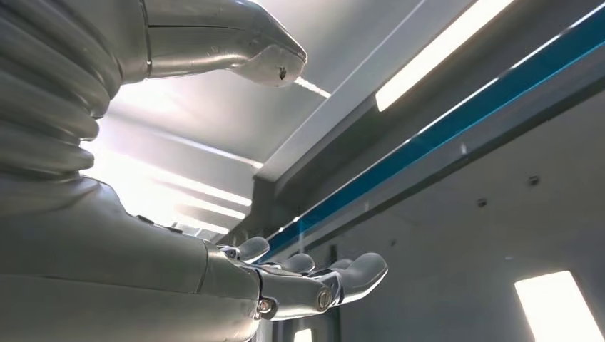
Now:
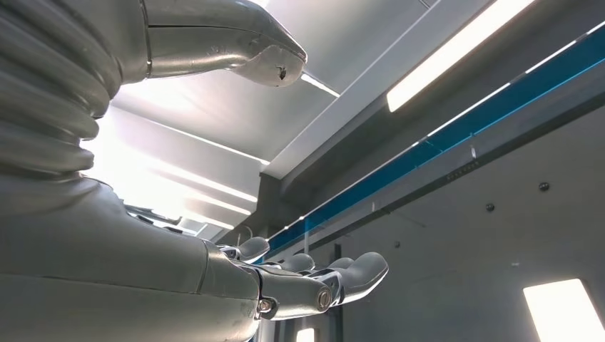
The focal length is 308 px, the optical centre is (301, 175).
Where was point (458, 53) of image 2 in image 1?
[444, 51]
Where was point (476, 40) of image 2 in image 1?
[462, 38]
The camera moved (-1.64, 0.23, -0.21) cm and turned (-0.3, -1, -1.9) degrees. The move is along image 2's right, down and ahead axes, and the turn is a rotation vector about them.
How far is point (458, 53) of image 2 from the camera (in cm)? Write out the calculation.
Same point in image 1: (444, 51)
Lens distortion: small
Without the rotation = (444, 51) rotated by (0.3, 1, 1.9) degrees = (455, 53)
Shift in x = 455 - 458 = -3 px, too small to triangulate
Depth ~ 159.3 cm
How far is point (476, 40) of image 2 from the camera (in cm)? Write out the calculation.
Same point in image 1: (462, 38)
Lens distortion: small
Without the rotation = (462, 38) rotated by (0.3, 1, 1.9) degrees = (474, 40)
Shift in x = 474 - 476 = -2 px, too small to triangulate
Depth ~ 152.6 cm
